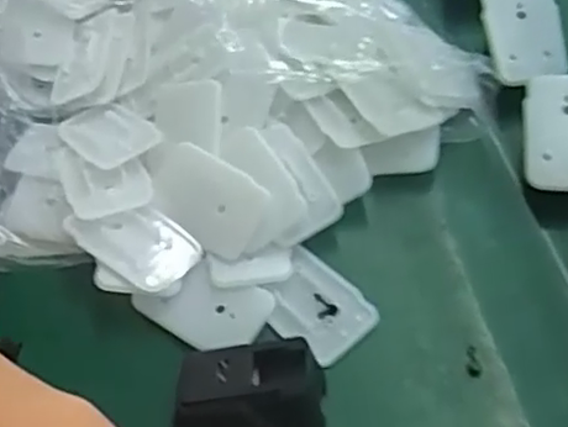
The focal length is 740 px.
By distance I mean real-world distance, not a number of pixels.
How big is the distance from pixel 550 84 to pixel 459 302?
0.447ft

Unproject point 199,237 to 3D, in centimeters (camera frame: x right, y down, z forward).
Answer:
(-4.5, 1.3, 39.9)

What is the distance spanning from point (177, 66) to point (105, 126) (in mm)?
57

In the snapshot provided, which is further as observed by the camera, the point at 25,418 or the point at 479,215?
the point at 479,215

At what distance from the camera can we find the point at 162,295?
0.380 m

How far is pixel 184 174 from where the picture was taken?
1.338ft

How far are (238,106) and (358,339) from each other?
15.2cm

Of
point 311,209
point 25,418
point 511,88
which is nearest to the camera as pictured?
point 25,418

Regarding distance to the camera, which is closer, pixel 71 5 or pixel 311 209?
pixel 311 209

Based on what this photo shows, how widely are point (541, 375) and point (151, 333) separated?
0.625 feet

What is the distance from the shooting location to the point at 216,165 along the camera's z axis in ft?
1.330

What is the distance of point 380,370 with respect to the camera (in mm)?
359

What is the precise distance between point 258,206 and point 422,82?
0.377 ft

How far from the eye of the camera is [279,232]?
39.3 cm

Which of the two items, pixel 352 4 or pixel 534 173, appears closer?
pixel 534 173

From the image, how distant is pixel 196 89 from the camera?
437 mm

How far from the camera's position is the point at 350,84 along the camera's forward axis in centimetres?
42.4

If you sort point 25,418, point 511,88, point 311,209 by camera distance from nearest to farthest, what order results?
1. point 25,418
2. point 311,209
3. point 511,88

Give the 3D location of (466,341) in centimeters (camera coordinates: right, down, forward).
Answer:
(8.8, 6.2, 36.1)

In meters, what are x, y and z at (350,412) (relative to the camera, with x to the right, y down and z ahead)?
(0.031, 0.093, 0.350)

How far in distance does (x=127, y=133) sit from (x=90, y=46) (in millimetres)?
80

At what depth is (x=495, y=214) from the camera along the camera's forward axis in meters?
0.403

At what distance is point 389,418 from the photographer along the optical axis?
13.63 inches
